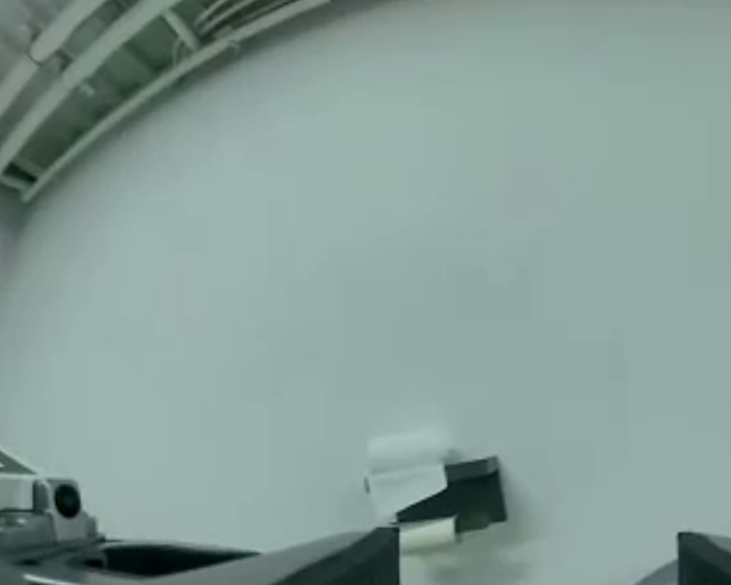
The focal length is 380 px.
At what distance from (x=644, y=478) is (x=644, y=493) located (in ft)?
0.071

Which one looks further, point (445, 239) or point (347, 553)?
point (445, 239)

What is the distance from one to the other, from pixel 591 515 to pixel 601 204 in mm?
506

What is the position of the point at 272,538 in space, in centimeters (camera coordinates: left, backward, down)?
(18.8, -61.0, 40.5)

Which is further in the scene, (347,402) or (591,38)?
(591,38)

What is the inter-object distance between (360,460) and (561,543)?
13.02 inches

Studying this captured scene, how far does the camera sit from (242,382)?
753mm

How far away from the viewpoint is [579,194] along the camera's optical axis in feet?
1.893

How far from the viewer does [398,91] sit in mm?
887

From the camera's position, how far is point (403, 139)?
0.808m

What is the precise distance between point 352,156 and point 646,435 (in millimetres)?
783

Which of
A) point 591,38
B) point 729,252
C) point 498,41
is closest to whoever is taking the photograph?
point 729,252

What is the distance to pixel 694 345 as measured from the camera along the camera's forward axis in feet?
1.302

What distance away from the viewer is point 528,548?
41.4 cm

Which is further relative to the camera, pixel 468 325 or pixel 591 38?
pixel 591 38

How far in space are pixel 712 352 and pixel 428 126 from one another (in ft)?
2.297

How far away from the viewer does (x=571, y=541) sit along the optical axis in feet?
1.276

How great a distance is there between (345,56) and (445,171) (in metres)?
0.593

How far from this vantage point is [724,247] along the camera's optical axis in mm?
421

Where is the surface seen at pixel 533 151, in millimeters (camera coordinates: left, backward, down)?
(-293, -653, -276)

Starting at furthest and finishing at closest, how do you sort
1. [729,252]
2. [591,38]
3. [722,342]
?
[591,38]
[729,252]
[722,342]

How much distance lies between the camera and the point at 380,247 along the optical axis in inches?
28.22

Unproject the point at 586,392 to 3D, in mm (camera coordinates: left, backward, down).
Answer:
(-301, -453, 140)
